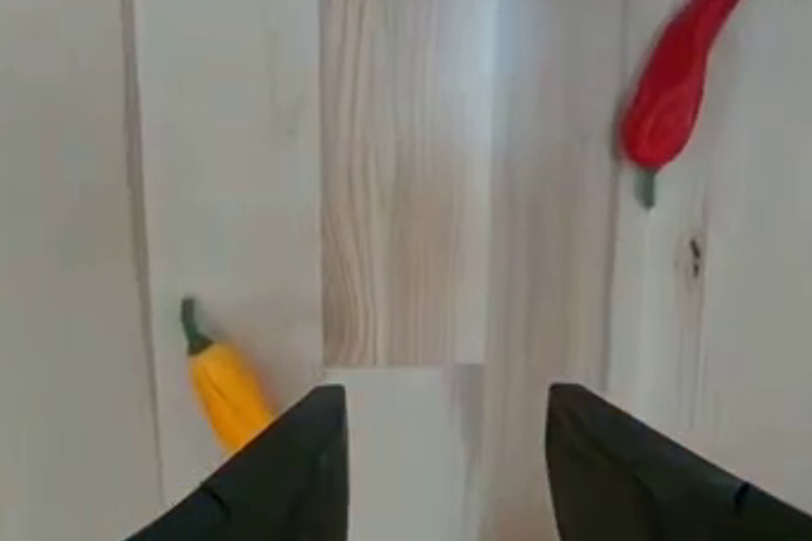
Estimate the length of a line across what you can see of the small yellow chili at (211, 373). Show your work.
Actual size ≈ 1.5 cm
Edges: (191, 384), (244, 357)
Size in pixels = √((244 − 191)² + (384 − 357)²) = 59 px
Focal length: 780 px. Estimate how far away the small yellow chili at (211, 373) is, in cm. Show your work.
Depth = focal length × actual size / size in pixels = 780 × 1.5 / 59 = 19.8 cm
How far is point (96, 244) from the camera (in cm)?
19.2
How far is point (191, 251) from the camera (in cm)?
19.5
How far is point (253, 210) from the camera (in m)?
0.195
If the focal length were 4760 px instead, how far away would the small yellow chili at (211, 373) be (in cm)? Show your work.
Depth = focal length × actual size / size in pixels = 4760 × 1.5 / 59 = 121.0 cm
